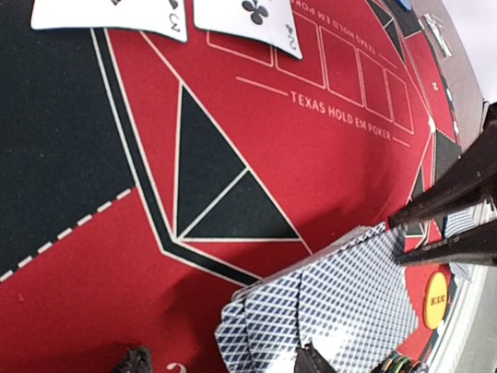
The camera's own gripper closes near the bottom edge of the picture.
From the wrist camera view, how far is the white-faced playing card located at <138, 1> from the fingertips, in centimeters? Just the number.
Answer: 13.2
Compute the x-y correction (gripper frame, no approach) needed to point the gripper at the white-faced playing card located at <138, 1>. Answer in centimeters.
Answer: left by 3.2, then up by 11.5
